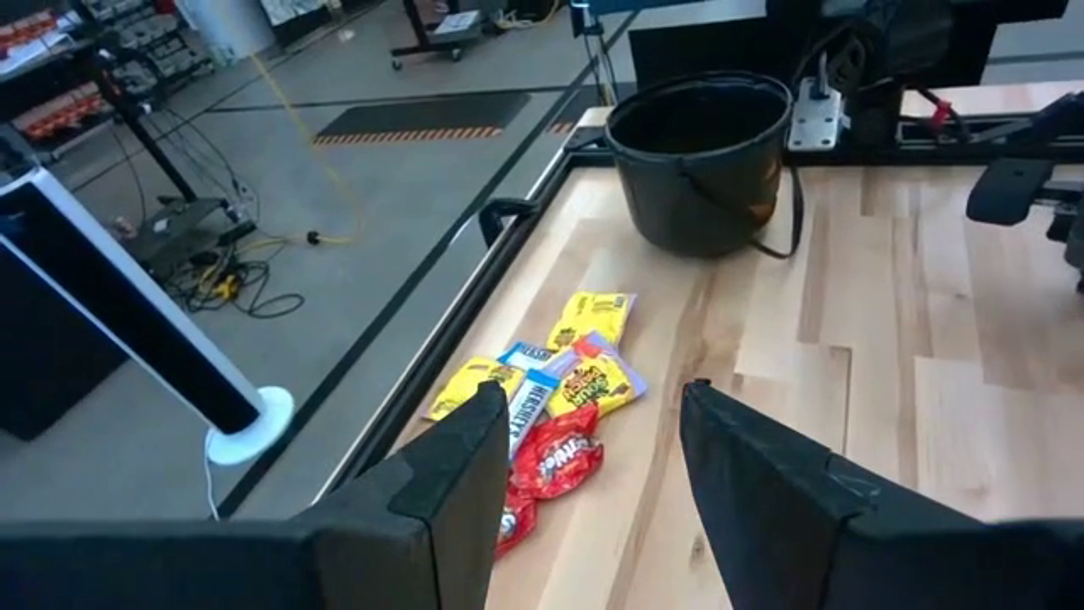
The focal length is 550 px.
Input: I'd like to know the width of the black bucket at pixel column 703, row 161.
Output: 162 mm.
